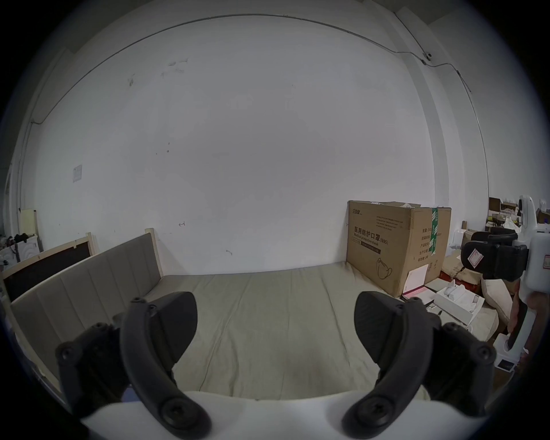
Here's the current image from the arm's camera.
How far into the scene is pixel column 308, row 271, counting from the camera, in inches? 45.0 in
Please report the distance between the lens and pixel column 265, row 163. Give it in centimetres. 106.9 cm
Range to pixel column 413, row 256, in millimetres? 643 mm
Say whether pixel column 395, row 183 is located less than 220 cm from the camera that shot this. yep
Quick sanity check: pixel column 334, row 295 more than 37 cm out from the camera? yep
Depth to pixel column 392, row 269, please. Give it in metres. 0.730 m
